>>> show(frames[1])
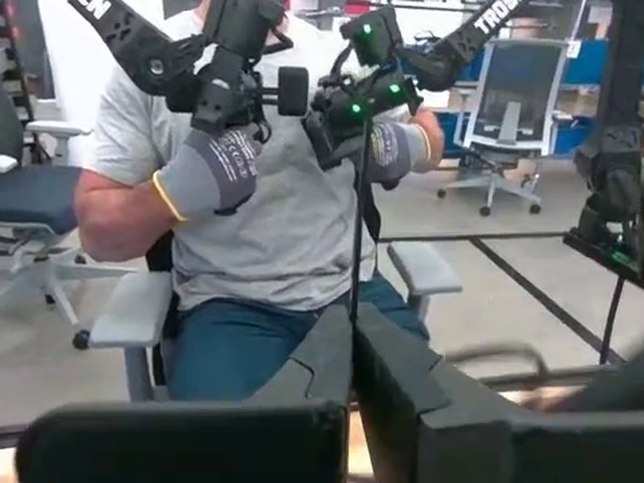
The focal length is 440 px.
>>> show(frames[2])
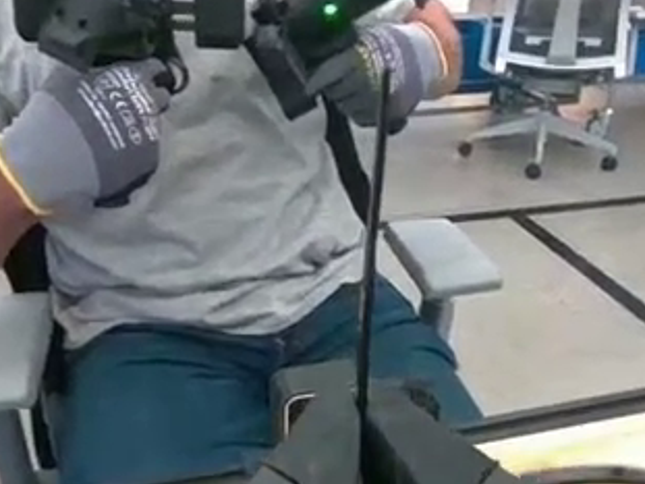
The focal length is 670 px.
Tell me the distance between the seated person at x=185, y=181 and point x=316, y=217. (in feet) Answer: 0.5
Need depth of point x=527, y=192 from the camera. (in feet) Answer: 8.6
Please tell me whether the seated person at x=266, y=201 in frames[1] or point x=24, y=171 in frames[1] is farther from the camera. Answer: point x=24, y=171 in frames[1]
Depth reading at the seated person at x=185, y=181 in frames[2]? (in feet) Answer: 2.1
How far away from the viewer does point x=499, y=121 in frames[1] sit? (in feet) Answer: 8.7
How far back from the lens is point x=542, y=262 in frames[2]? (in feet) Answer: 7.1
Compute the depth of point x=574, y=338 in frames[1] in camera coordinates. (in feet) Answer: 5.5
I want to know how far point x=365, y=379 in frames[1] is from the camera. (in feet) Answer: 0.3
